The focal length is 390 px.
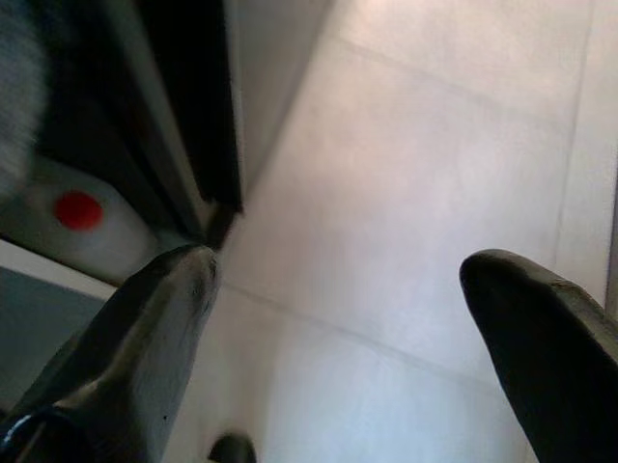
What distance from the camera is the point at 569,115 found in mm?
880

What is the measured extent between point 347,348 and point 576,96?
79.4 cm

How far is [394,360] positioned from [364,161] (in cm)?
37.7

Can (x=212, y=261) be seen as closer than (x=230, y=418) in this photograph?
Yes

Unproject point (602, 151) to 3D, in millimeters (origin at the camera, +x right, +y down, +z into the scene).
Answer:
(662, -169, 869)

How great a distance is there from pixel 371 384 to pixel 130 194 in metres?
0.474

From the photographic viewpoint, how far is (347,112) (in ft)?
2.623

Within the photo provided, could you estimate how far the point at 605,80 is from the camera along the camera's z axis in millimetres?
923

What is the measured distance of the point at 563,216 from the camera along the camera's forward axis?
0.810 metres

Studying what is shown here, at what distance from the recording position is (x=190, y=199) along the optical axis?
1.485 ft

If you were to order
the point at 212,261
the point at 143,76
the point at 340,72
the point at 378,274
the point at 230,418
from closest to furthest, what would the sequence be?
the point at 212,261 < the point at 143,76 < the point at 230,418 < the point at 378,274 < the point at 340,72

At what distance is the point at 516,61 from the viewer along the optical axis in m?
0.895

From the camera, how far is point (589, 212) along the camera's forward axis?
823 mm

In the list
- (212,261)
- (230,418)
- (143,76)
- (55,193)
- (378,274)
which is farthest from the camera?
(378,274)

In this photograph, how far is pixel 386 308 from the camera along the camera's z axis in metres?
0.685

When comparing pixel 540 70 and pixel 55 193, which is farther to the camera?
pixel 540 70

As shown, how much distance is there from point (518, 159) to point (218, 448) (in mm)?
796

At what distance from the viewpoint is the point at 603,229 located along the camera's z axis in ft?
2.682

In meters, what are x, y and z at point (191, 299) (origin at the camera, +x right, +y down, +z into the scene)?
(-0.026, 0.016, 0.086)

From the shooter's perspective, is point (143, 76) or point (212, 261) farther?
point (143, 76)

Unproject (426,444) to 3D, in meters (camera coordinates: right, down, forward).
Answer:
(0.194, 0.357, 0.633)

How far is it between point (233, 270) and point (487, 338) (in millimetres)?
600

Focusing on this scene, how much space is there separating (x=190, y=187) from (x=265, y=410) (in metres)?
0.387
